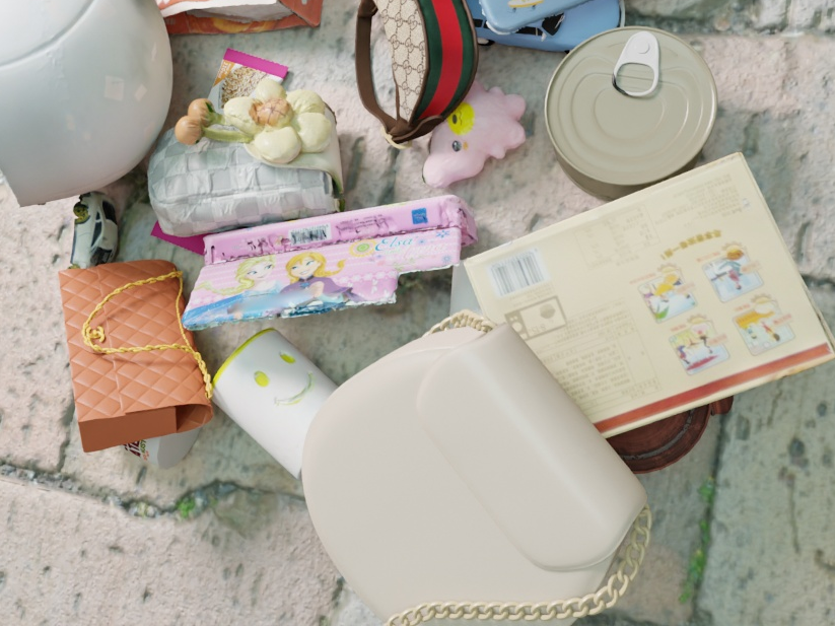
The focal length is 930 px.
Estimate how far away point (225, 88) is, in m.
0.877
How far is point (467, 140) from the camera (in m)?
0.774
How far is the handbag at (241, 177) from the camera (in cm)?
80.4
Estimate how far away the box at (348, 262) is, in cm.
76.6
